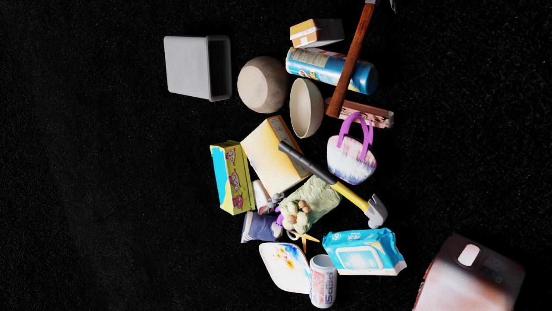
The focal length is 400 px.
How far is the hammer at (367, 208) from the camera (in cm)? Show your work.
Opposite edges: (281, 141), (381, 225)
Actual size across the line of sight ~ 32.4 cm
Apparent size = sqrt((381 - 281)**2 + (225 - 141)**2) = 131 px
Distance from the camera = focal length * actual size / apparent size = 400 * 32.4 / 131 = 98.9 cm
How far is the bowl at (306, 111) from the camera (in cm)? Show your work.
Opposite edges: (302, 78), (305, 138)
Actual size across the line of sight ~ 15.3 cm
Apparent size = sqrt((305 - 302)**2 + (138 - 78)**2) = 60 px
Distance from the camera = focal length * actual size / apparent size = 400 * 15.3 / 60 = 102.0 cm
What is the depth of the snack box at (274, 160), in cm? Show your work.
Opposite edges: (257, 126), (293, 186)
Actual size across the line of sight ~ 20.1 cm
Apparent size = sqrt((293 - 257)**2 + (186 - 126)**2) = 70 px
Distance from the camera = focal length * actual size / apparent size = 400 * 20.1 / 70 = 114.9 cm
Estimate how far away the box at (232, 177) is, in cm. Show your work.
Opposite edges: (226, 141), (239, 214)
Actual size across the line of sight ~ 23.5 cm
Apparent size = sqrt((239 - 226)**2 + (214 - 141)**2) = 74 px
Distance from the camera = focal length * actual size / apparent size = 400 * 23.5 / 74 = 127.0 cm
